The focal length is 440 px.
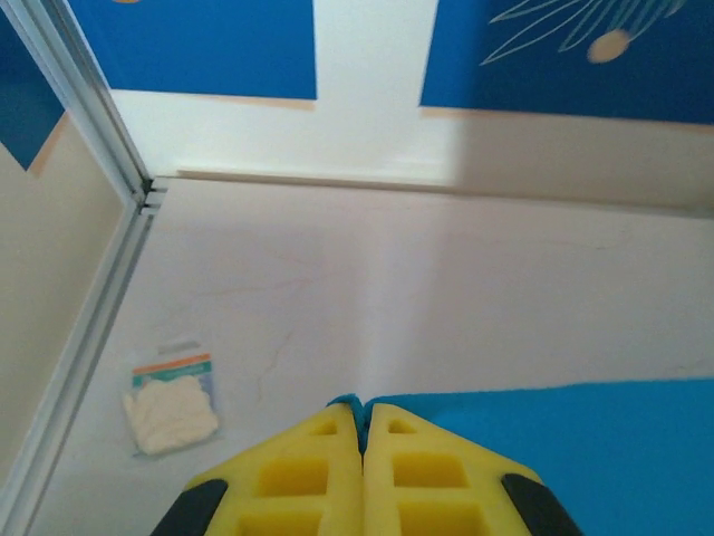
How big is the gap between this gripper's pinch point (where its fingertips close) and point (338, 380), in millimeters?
390

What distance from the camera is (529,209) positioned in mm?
618

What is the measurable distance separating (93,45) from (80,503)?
0.469 metres

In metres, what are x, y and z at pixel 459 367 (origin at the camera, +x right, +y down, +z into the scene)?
(0.113, 0.111, 0.486)

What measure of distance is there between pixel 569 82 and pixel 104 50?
1.715 feet

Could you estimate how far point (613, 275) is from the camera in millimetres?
561

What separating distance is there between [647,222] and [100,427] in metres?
0.725

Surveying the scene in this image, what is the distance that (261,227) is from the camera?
1.909 ft

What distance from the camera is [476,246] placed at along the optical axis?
1.897 feet

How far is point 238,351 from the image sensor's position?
48.7cm

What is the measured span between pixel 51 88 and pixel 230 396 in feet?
1.270

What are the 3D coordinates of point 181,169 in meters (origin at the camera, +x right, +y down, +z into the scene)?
(-0.253, -0.141, 0.627)

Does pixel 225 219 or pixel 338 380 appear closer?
pixel 338 380

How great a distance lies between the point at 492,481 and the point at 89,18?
0.571 m

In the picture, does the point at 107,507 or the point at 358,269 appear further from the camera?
the point at 358,269

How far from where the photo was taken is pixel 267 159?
0.605 m

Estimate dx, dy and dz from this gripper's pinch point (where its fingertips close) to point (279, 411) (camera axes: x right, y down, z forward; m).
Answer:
(-0.082, 0.114, 0.359)

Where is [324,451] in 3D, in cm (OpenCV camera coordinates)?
(-0.6, 3.0, 7.2)

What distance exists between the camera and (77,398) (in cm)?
45.8

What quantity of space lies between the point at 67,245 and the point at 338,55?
38.4cm

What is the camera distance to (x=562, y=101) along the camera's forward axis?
512mm

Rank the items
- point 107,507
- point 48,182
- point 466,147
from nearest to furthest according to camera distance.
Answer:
point 107,507 < point 48,182 < point 466,147

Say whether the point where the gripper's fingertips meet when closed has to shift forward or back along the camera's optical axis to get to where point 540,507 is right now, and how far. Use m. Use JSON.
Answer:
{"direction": "back", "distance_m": 0.038}

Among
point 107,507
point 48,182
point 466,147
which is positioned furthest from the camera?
point 466,147

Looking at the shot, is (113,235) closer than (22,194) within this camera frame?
No

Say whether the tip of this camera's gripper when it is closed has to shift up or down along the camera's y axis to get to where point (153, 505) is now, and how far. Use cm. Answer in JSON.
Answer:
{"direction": "down", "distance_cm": 18.5}

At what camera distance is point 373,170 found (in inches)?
24.21
